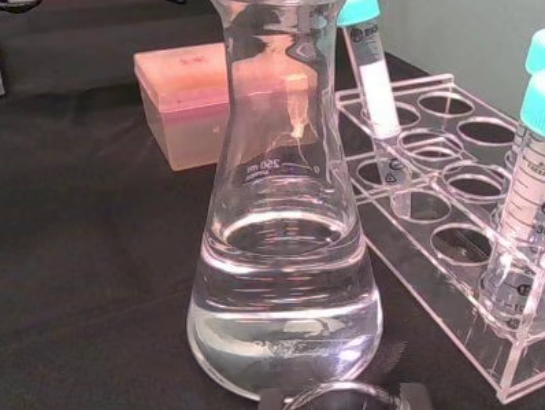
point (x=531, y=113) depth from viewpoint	165 mm.
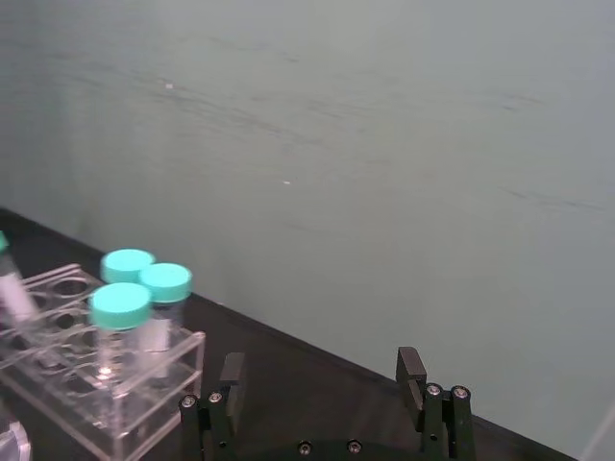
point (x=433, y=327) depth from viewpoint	744 mm.
